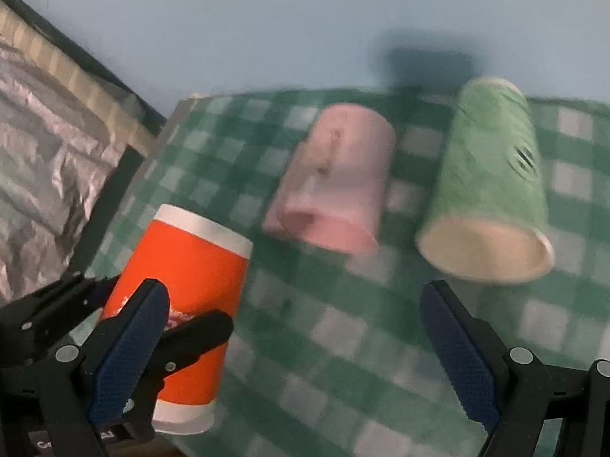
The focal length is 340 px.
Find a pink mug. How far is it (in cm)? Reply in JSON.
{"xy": [327, 202], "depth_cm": 21.4}
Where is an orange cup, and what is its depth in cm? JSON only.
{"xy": [201, 259], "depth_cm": 15.3}
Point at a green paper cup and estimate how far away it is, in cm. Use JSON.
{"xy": [505, 242], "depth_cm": 20.3}
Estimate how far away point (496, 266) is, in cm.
20.2
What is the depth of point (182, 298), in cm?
14.5
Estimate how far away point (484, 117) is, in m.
0.193
